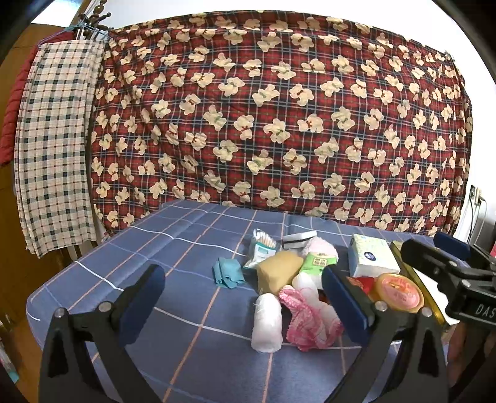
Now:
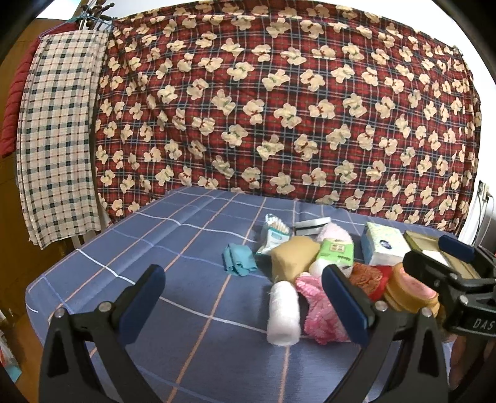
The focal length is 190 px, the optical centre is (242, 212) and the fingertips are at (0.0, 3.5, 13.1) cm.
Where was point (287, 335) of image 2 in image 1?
[270, 343]
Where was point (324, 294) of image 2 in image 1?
[305, 304]
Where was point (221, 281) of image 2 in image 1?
[211, 293]
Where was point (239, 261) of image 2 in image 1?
[227, 274]
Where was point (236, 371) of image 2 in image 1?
[224, 374]
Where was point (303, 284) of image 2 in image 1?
[286, 296]
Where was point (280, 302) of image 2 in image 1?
[264, 313]
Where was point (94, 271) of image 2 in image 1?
[93, 283]
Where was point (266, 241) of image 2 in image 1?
[253, 255]
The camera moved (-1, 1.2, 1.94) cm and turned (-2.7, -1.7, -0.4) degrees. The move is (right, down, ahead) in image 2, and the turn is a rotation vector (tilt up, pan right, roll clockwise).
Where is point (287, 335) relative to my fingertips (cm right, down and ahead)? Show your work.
In image 1: (270, 343)
Lens distortion: too large to triangulate
Depth ≈ 14.6 cm
Right of the camera ≈ 4.2 cm
Down from the camera ≈ 11.5 cm
From the fingertips = (right, down, depth) - fingertips = (4.2, 11.5, 14.6) - (0.0, 3.5, 13.1) = (4.2, 8.0, 1.5) cm
Between the fingers? no
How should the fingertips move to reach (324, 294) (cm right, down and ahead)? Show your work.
In image 1: (305, 304)
Lens distortion: too large to triangulate
Depth ≈ 17.5 cm
Right of the camera ≈ 8.7 cm
Down from the camera ≈ 8.8 cm
From the fingertips = (right, down, depth) - fingertips = (8.7, 8.8, 17.5) - (0.0, 3.5, 13.1) = (8.7, 5.3, 4.4) cm
Between the fingers? no
